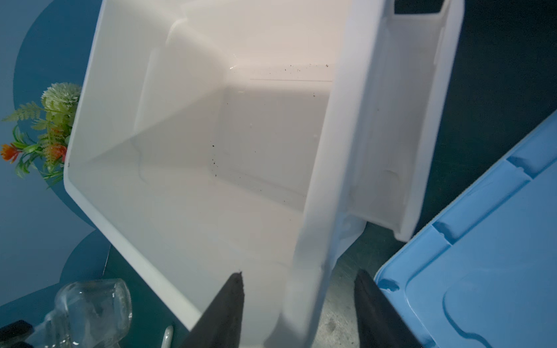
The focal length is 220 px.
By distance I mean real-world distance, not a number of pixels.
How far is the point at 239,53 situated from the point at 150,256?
0.278 m

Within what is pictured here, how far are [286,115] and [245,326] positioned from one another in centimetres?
24.0

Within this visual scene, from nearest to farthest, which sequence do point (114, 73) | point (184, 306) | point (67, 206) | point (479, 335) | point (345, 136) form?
point (345, 136), point (184, 306), point (479, 335), point (114, 73), point (67, 206)

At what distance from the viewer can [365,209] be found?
0.096 meters

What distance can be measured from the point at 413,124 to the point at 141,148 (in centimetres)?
32.6

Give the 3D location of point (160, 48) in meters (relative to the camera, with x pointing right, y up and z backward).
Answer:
(-0.153, 0.154, -0.292)

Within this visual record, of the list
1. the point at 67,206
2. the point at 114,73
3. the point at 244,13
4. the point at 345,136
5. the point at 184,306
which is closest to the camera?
the point at 345,136

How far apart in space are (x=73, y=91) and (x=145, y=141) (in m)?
0.208

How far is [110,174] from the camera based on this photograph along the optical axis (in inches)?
10.93

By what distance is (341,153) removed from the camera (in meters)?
0.076

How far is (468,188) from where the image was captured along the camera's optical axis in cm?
17.3

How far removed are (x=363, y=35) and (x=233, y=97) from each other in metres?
0.316

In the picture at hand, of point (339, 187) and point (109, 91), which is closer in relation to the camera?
point (339, 187)

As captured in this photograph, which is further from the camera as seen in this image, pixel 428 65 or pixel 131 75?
pixel 131 75

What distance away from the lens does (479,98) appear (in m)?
0.179

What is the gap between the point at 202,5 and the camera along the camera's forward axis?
23.7 cm

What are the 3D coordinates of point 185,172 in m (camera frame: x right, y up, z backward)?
(-0.135, 0.004, -0.339)

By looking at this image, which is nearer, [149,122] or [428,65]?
[428,65]

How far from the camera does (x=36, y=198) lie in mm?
523

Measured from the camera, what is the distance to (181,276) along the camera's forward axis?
0.140 m

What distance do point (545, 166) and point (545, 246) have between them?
5.5 centimetres

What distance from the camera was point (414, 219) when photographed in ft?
0.268

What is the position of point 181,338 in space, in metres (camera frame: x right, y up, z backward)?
(-0.157, -0.252, -0.403)
